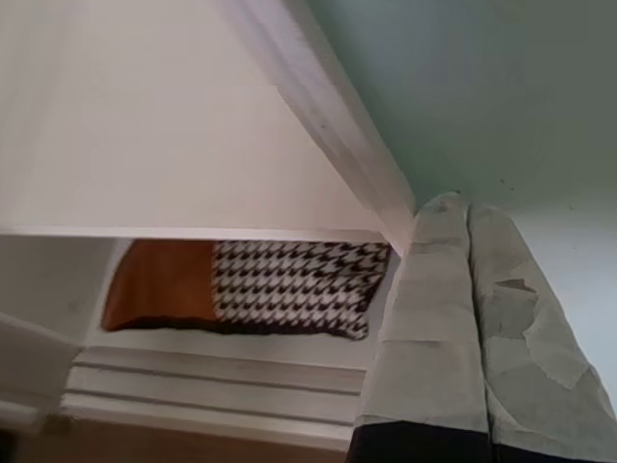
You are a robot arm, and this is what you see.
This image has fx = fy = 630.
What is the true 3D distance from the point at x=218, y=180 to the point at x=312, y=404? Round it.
49 centimeters.
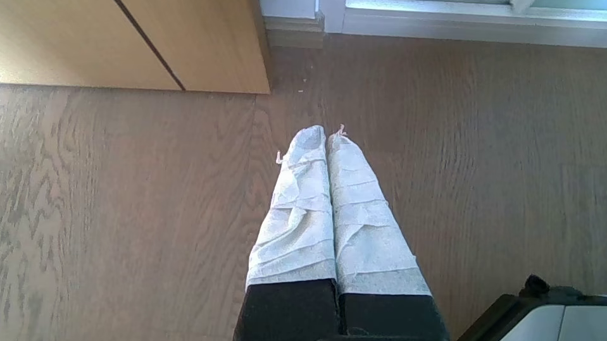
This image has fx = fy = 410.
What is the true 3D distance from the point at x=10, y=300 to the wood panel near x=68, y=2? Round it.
51 centimeters.
